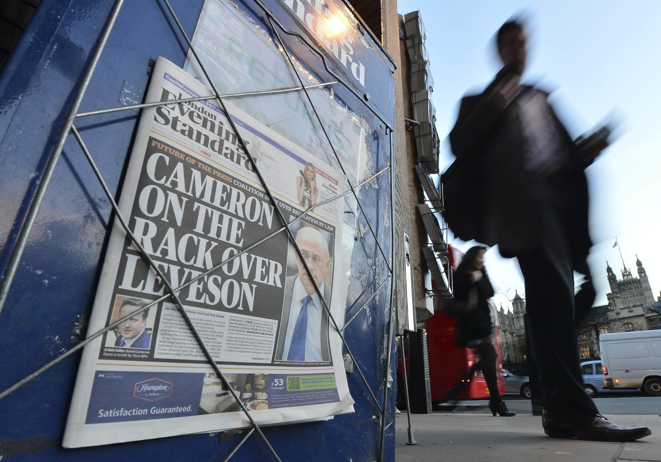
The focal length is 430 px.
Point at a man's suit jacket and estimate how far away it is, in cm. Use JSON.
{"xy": [511, 179], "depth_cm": 163.4}
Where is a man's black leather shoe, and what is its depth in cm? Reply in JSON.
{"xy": [589, 429], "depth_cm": 130.9}
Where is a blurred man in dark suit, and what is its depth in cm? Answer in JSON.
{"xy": [539, 226], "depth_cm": 149.1}
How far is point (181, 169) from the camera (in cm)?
70.6
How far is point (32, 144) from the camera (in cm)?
58.5
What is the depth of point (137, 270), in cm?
64.0
